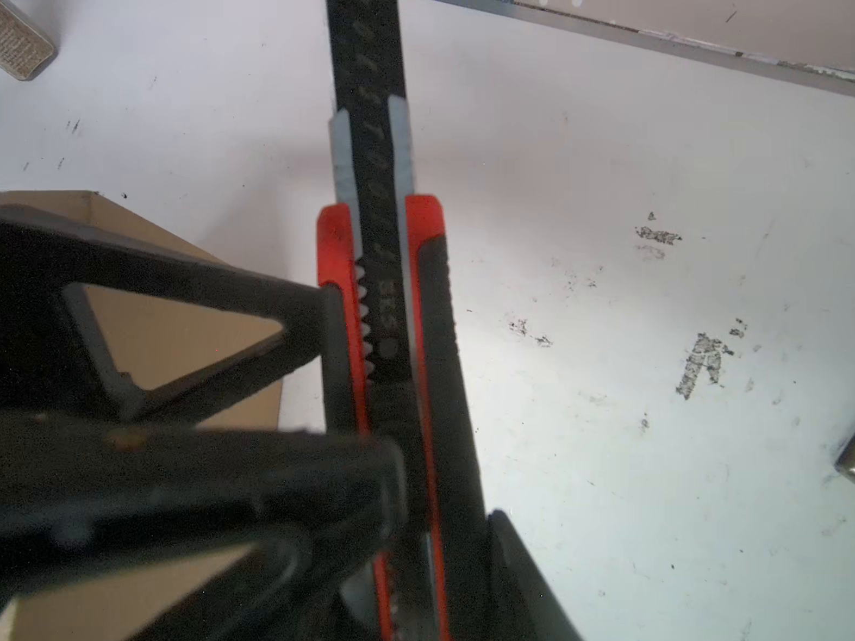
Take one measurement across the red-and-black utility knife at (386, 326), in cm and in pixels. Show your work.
Physical span ≈ 2.8 cm
Edges: (326, 335), (452, 317)
Apparent span = √((452 − 326)² + (335 − 317)²) = 127 px
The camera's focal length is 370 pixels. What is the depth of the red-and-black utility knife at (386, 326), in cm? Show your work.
Distance from the camera = focal length × physical span ÷ apparent span = 370 × 2.8 ÷ 127 = 8.2 cm
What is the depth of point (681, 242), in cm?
27.1
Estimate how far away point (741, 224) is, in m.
0.267
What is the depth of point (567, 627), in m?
0.053
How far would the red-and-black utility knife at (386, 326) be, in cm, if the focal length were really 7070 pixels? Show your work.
Distance from the camera = focal length × physical span ÷ apparent span = 7070 × 2.8 ÷ 127 = 155.9 cm
